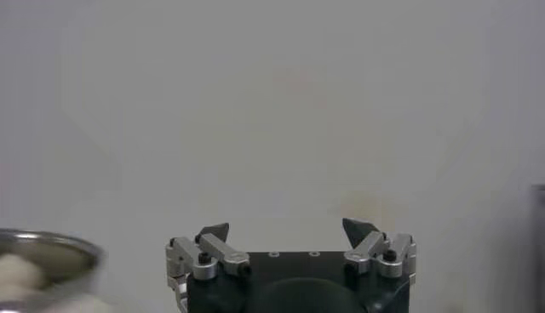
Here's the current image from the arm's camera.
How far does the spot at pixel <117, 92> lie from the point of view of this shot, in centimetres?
62.7 cm
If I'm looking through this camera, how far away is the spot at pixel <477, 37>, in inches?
24.4 in
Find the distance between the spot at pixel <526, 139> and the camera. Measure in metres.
0.598 m
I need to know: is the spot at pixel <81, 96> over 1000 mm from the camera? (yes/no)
no
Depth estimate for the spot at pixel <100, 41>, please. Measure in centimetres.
63.8 cm
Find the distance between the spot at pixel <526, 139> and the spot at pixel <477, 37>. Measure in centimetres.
24.6 cm
